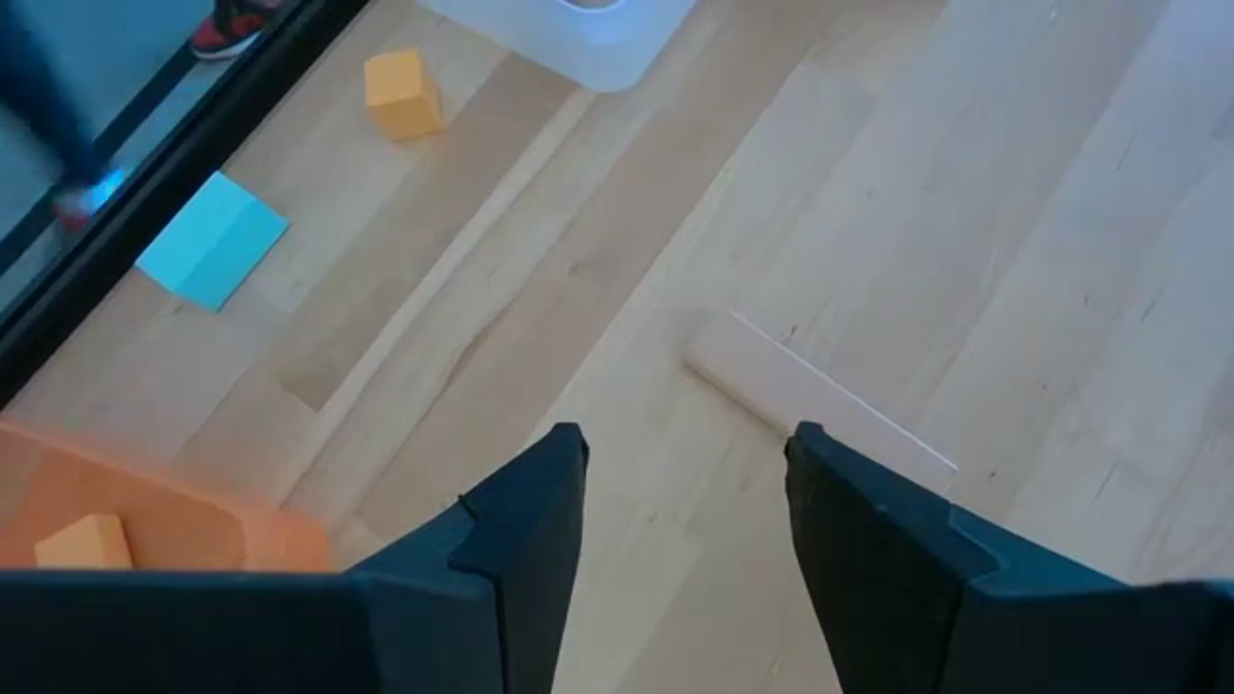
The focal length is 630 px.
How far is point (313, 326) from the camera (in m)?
0.317
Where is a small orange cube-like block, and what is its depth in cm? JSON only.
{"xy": [402, 95], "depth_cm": 31.4}
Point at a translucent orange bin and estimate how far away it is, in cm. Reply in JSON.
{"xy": [134, 519], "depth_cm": 29.7}
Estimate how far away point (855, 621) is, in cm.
7.9
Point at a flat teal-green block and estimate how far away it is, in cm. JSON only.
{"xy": [213, 240], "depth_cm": 30.4}
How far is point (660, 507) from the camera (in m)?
0.276
